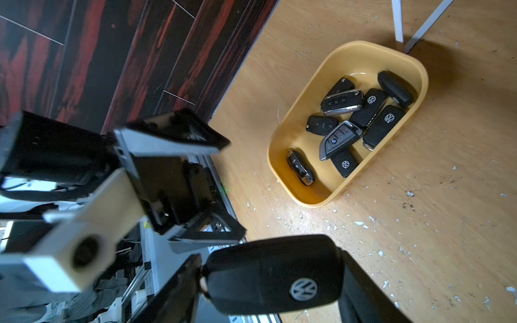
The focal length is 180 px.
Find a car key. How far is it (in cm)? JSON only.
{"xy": [347, 133], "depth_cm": 30.3}
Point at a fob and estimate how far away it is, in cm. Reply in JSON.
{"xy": [392, 113], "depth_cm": 27.3}
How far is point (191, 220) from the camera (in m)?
0.19
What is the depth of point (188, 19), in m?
0.52
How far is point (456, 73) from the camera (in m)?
0.25
